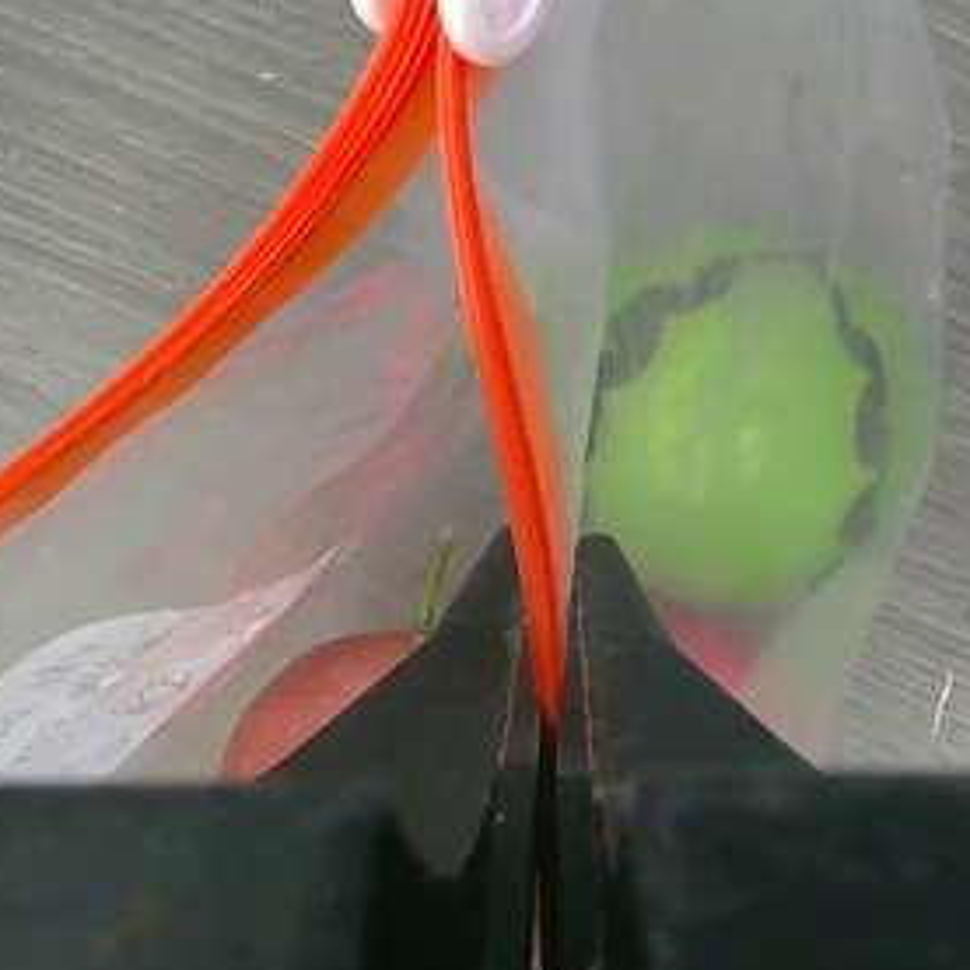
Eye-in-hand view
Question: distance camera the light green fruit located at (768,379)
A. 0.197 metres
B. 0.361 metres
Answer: B

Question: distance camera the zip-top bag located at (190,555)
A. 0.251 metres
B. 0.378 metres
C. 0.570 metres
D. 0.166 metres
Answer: B

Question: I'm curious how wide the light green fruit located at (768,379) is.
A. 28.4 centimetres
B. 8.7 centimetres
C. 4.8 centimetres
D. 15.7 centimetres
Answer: B

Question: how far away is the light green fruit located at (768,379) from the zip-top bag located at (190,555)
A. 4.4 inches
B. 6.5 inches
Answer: B

